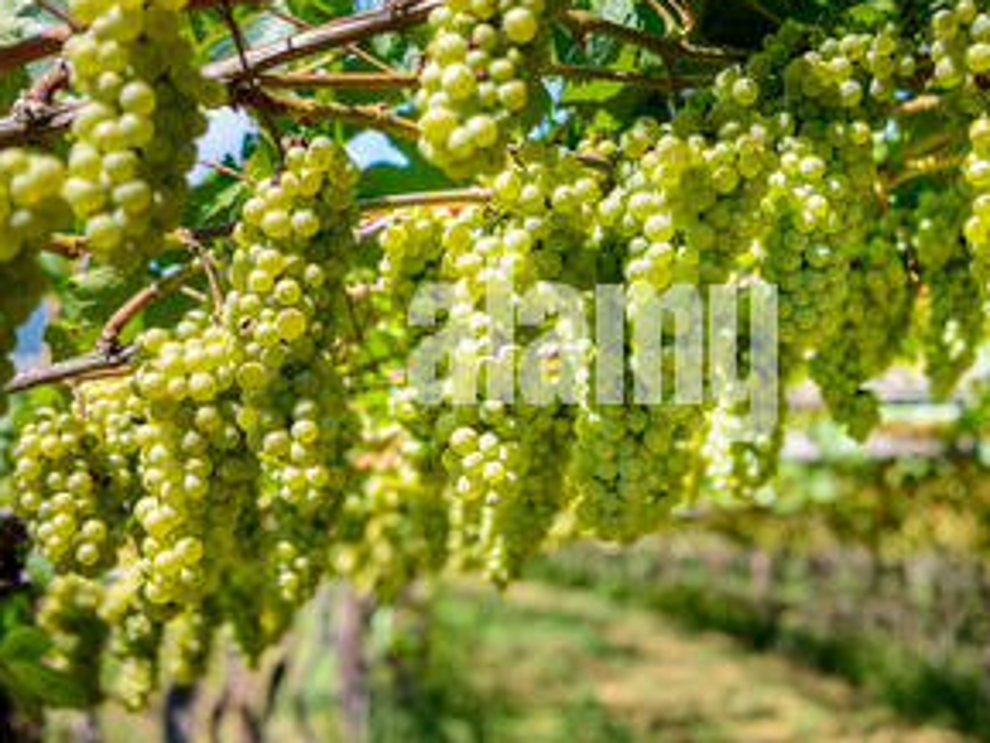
the grape stem near 344,114 depth value - 799 millimeters
